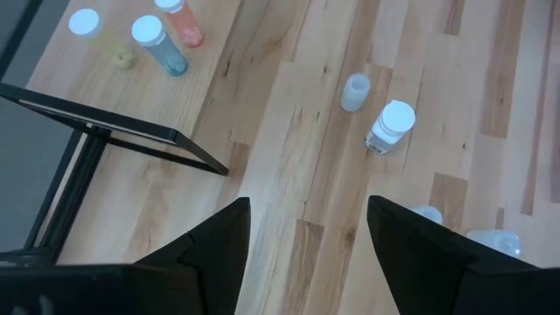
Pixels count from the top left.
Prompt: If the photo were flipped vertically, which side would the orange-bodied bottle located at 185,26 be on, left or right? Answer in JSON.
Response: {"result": "left"}

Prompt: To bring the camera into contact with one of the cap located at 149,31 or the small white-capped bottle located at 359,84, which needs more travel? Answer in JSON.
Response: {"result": "the small white-capped bottle"}

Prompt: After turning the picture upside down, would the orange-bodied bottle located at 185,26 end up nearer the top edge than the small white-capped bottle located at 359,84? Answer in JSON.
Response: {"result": "no"}

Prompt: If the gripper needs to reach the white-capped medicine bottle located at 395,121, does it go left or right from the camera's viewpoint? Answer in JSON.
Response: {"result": "right"}

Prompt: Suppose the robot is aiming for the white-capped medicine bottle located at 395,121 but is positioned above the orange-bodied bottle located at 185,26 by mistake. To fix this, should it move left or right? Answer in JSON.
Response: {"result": "right"}

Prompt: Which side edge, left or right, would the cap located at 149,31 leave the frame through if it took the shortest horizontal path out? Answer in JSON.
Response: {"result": "left"}

